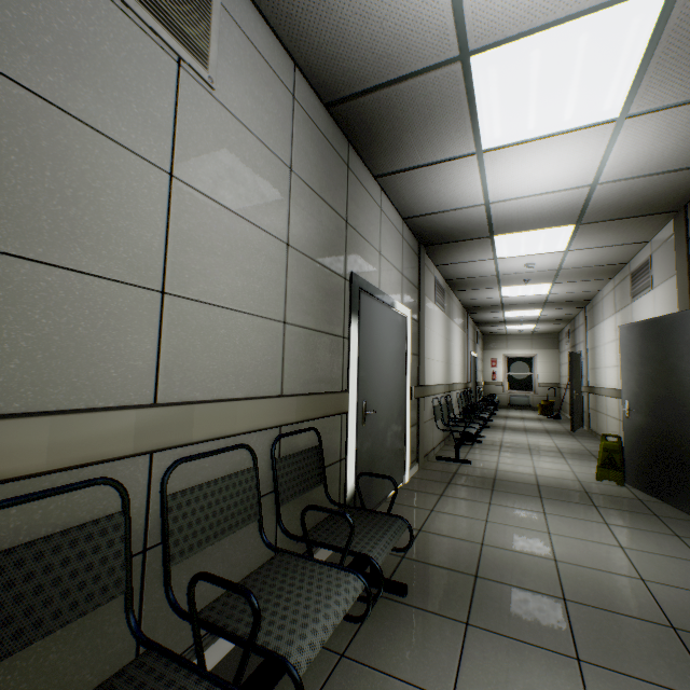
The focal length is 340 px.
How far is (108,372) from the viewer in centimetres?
118

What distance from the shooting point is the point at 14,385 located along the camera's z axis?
3.14 feet

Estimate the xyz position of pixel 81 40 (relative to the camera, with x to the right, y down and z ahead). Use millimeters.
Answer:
(-854, -986, 1117)

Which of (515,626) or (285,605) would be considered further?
(515,626)

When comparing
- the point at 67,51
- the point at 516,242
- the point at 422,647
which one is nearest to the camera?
the point at 67,51

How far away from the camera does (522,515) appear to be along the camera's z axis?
11.0ft

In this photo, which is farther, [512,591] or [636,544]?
[636,544]

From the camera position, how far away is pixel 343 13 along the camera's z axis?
6.22 feet

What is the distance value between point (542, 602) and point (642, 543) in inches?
58.2

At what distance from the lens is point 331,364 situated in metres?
2.63

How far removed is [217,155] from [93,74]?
1.76 ft

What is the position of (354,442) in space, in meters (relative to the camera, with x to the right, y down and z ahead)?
(0.08, 0.83, 2.92)

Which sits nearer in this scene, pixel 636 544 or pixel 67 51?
pixel 67 51

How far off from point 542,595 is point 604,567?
716 millimetres

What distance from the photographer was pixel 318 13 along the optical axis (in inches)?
74.7

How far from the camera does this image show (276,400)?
6.33 ft

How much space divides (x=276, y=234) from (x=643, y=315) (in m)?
5.78

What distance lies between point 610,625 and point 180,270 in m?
2.84

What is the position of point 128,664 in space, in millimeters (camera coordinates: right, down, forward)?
(-624, 923, 996)

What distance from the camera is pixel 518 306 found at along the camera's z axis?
31.0 feet

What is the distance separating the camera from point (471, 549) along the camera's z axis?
266 centimetres

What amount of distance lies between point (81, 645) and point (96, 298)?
3.64 ft

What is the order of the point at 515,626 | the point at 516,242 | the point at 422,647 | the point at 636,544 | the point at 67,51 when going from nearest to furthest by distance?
the point at 67,51 < the point at 422,647 < the point at 515,626 < the point at 636,544 < the point at 516,242
